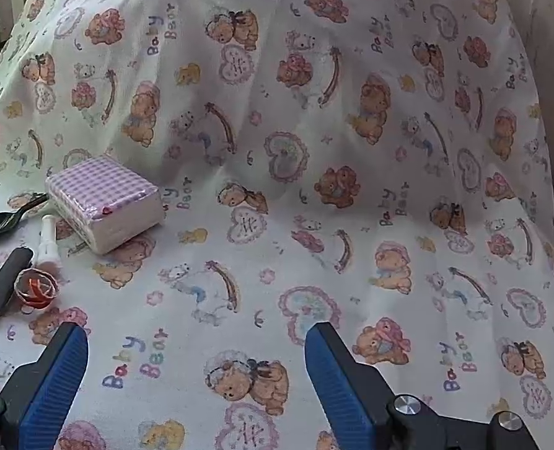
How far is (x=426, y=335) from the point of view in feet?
0.634

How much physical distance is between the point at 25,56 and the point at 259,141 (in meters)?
0.215

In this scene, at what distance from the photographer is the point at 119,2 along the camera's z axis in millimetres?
235

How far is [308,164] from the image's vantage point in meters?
0.268

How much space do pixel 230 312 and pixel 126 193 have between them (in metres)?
0.096

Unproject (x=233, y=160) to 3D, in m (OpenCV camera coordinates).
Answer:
(-0.031, -0.047, 0.276)

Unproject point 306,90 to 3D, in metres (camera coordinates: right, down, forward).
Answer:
(0.023, -0.092, 0.252)

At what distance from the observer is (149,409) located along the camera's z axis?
142 millimetres

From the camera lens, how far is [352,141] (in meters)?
0.259

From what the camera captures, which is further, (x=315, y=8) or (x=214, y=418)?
(x=315, y=8)

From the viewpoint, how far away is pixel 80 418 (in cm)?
13.0

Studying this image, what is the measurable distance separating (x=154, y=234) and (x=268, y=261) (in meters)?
0.075

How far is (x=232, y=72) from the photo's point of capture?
0.253 meters

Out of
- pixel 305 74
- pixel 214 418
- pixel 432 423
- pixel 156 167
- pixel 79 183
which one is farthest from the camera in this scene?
pixel 156 167

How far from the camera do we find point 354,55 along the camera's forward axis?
0.241m

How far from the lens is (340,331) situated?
0.625 ft

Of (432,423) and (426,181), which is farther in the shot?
(426,181)

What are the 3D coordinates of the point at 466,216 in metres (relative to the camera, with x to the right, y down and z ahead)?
(0.159, -0.007, 0.289)

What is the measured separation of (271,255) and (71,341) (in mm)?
144

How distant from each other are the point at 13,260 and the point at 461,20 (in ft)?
1.338

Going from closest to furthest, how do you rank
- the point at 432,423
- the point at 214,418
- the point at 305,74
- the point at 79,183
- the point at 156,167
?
the point at 432,423, the point at 214,418, the point at 79,183, the point at 305,74, the point at 156,167

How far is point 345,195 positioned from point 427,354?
12.8 cm

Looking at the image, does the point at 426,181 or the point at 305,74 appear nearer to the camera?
the point at 305,74
